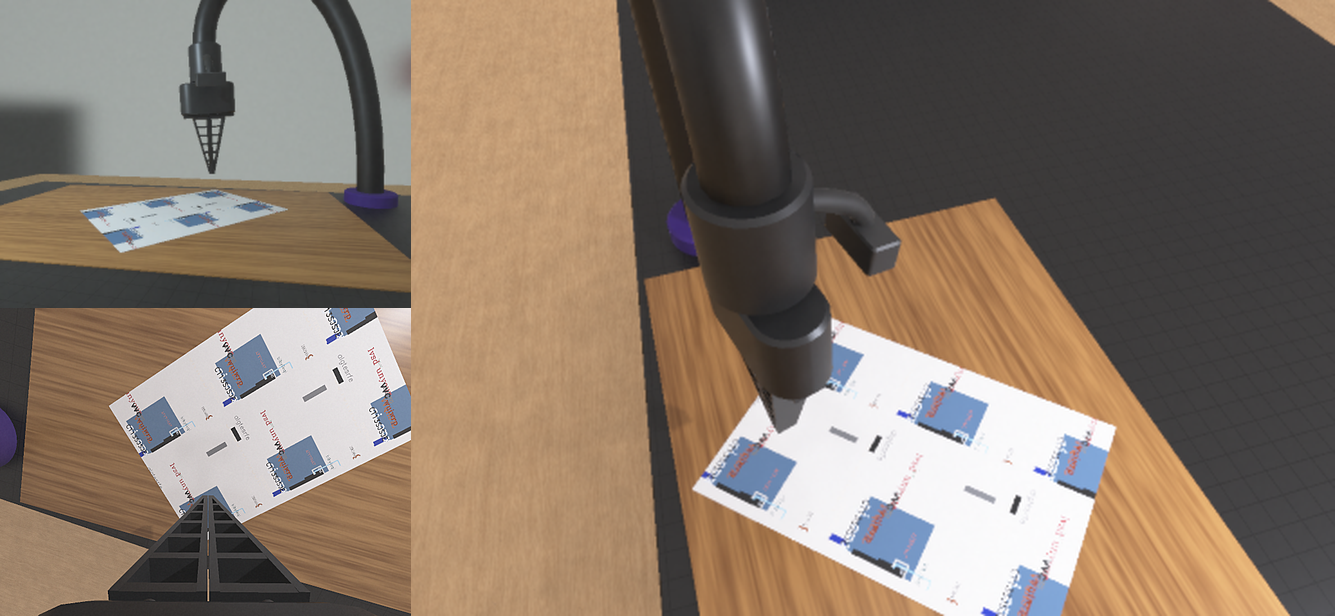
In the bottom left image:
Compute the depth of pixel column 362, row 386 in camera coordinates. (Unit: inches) 7.5 inches
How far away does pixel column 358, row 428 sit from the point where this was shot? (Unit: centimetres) 19.7 centimetres
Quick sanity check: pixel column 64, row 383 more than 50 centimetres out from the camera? no
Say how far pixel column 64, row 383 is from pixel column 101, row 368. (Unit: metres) 0.050 metres
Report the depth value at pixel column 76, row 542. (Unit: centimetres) 108.9 centimetres
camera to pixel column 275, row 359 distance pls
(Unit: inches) 7.5 inches
